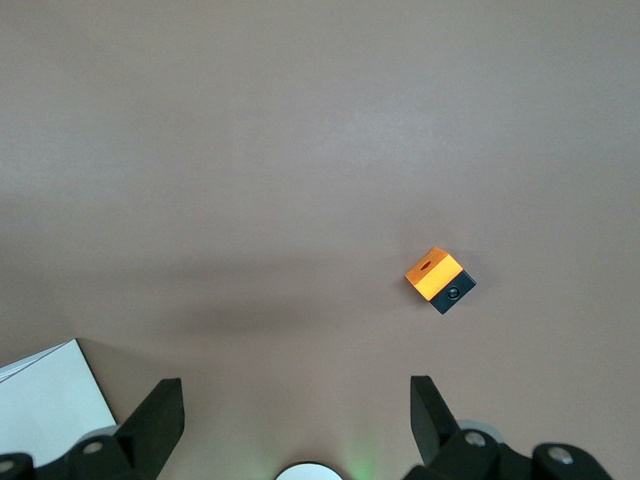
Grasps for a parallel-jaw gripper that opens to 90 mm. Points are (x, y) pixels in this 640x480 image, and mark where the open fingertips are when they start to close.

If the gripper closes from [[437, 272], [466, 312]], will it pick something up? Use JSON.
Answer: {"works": false, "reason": "finger_hits_object"}

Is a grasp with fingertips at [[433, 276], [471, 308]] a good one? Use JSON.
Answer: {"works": false, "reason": "finger_hits_object"}

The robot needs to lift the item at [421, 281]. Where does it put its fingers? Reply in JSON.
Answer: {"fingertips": [[418, 299], [461, 260]]}

